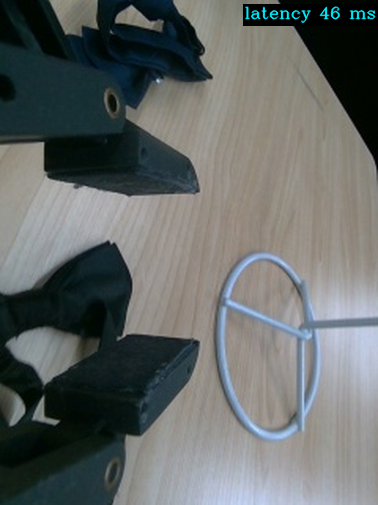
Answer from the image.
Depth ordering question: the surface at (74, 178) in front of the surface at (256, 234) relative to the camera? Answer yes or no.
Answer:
yes
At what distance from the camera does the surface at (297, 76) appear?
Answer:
16.4 in
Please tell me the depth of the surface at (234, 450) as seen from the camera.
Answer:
8.6 in
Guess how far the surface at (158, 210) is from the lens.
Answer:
8.3 in
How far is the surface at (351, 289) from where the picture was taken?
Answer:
15.9 in
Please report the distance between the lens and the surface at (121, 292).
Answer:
6.4 in
